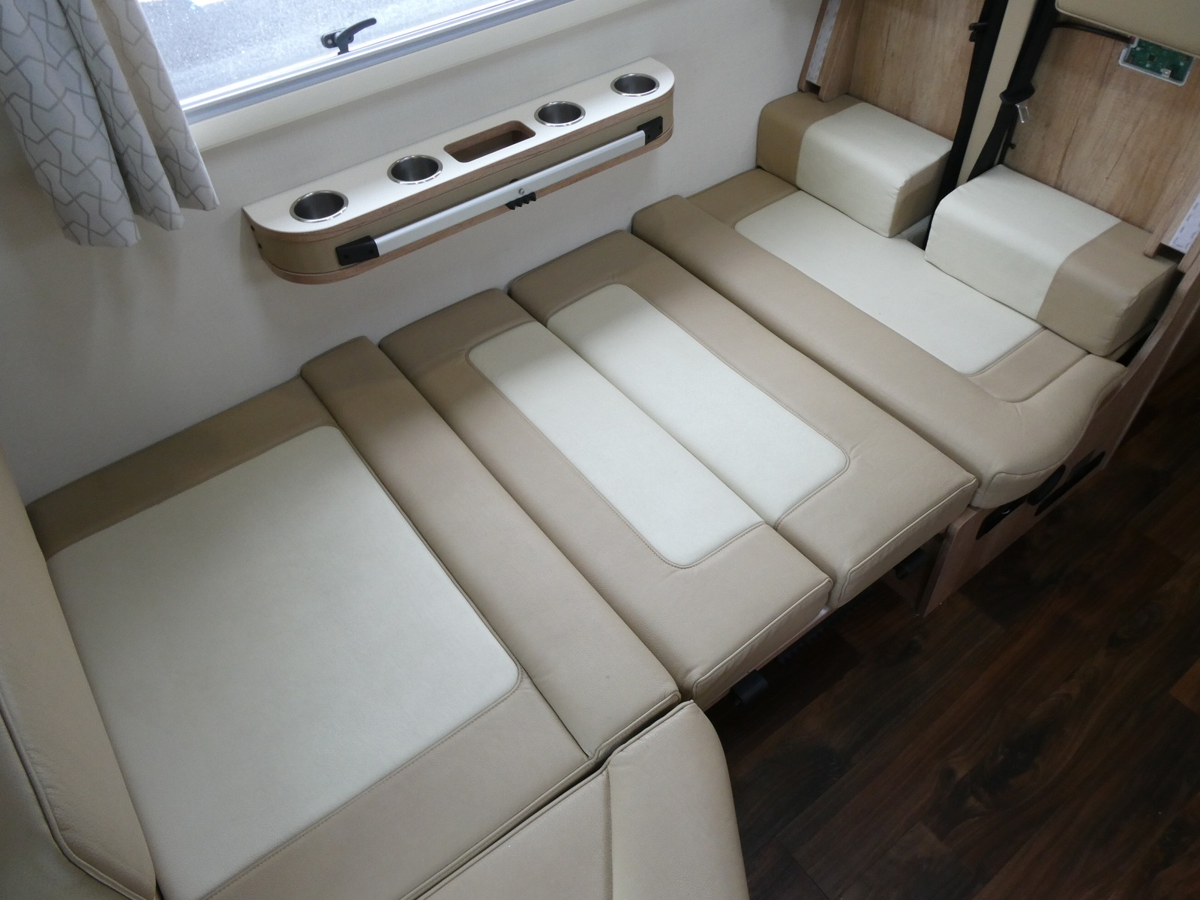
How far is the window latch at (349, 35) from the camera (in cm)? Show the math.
Edge pixels: (321, 44), (377, 22)
Physical span ≈ 9.7 cm
Span in pixels = √((377 - 321)² + (44 - 22)²) = 60 px
Focal length ≈ 830 px
Distance = focal length × physical span / span in pixels = 830 × 9.7 / 60 = 134.2 cm
